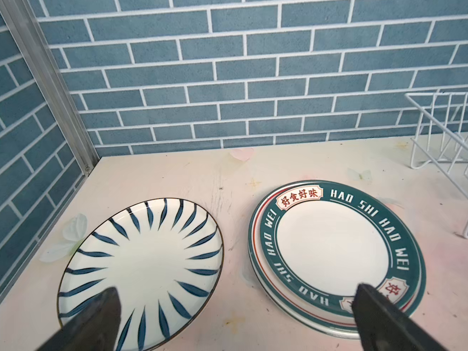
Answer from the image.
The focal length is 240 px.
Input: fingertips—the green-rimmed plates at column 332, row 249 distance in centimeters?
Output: 25.7
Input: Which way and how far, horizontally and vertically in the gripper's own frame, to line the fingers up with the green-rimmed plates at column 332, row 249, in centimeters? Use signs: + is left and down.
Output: (-12.8, 15.0)
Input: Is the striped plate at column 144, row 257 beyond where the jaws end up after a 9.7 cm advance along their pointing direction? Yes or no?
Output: yes
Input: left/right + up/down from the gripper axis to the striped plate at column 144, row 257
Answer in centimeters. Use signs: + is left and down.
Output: (12.5, 17.6)
